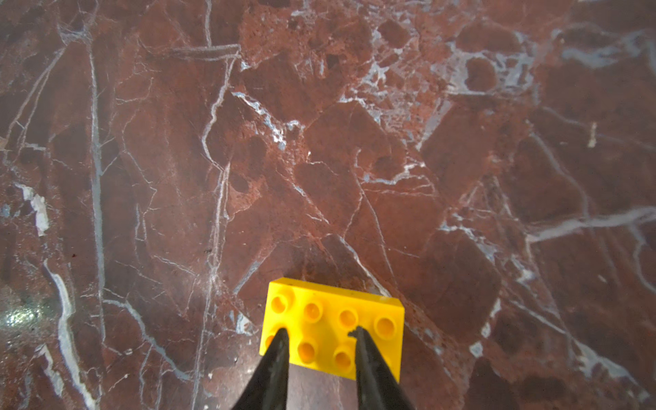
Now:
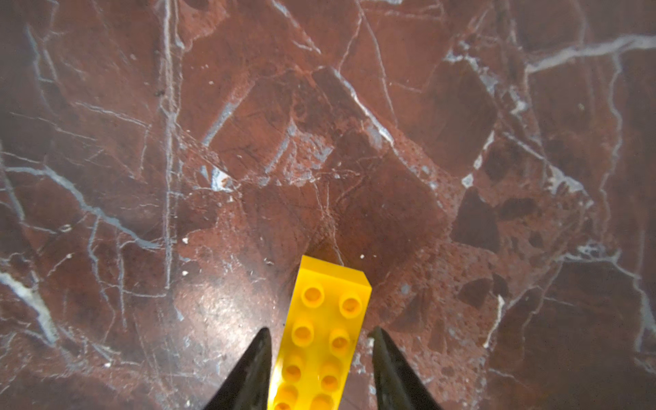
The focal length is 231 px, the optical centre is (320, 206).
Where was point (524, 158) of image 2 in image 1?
[542, 331]
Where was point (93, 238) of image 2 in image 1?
[145, 363]
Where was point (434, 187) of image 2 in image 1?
[439, 352]
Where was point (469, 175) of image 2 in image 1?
[478, 344]
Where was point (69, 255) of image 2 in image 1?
[126, 375]
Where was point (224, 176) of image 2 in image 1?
[247, 321]
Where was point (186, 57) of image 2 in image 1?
[229, 225]
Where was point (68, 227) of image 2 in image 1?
[130, 351]
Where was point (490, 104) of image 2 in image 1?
[492, 271]
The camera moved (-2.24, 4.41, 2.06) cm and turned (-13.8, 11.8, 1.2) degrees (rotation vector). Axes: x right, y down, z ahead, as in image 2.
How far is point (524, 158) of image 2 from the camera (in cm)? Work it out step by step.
Match in image 1: (542, 331)
Lens distortion: small, but non-square pixels can throw off triangulation
Depth by eye ~ 11.3 cm
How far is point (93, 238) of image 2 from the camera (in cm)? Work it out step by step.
Match in image 1: (145, 363)
Lens distortion: small, but non-square pixels can throw off triangulation
Depth by eye ~ 11.4 cm
